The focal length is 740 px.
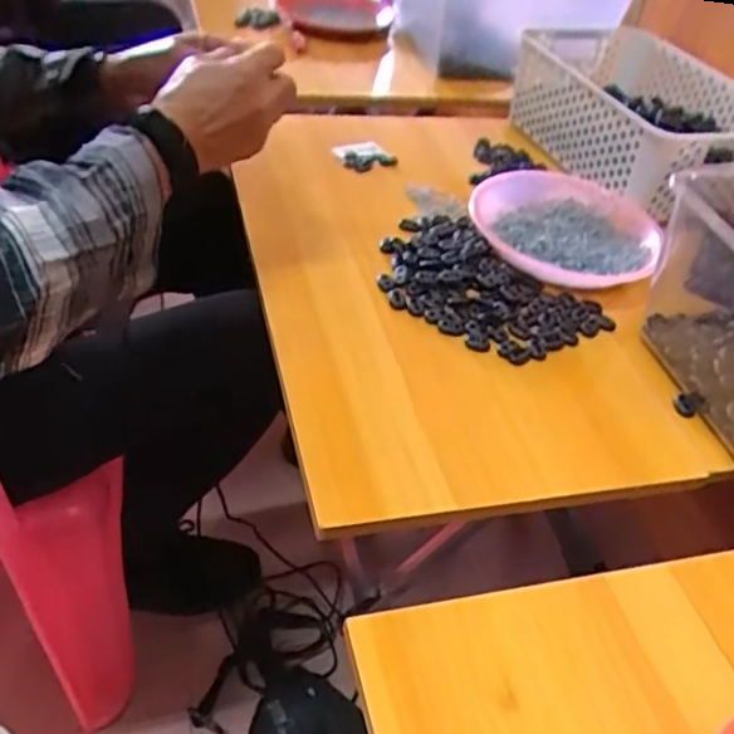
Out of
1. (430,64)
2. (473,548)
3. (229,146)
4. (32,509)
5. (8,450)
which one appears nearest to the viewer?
(229,146)

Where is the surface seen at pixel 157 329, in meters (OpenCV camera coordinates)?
(-0.186, -0.033, 0.655)

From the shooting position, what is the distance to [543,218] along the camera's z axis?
781 mm

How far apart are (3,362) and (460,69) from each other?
0.850m

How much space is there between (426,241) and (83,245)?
0.364 meters

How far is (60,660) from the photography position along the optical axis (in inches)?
28.11

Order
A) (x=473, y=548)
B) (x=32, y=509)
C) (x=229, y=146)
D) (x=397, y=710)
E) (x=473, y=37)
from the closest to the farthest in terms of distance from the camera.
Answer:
(x=397, y=710) < (x=229, y=146) < (x=32, y=509) < (x=473, y=548) < (x=473, y=37)

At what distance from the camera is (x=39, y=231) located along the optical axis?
1.370 feet

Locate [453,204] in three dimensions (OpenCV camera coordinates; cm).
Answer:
(9.2, -17.4, 78.6)

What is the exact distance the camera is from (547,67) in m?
0.870

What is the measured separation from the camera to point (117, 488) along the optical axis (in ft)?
2.304

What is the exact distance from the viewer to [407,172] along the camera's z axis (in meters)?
0.848

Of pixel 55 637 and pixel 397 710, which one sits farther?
pixel 55 637

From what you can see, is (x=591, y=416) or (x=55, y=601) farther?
(x=55, y=601)

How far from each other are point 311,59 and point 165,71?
0.619 meters

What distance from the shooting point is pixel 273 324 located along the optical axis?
63.5 cm

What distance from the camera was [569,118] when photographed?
85.8 cm

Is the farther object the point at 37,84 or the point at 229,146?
the point at 37,84

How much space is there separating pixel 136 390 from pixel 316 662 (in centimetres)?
42.4

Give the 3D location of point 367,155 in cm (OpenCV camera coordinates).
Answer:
(0.1, -24.6, 85.4)

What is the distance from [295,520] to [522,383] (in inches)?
23.28

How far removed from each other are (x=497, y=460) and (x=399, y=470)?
0.234 ft

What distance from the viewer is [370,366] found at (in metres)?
0.575
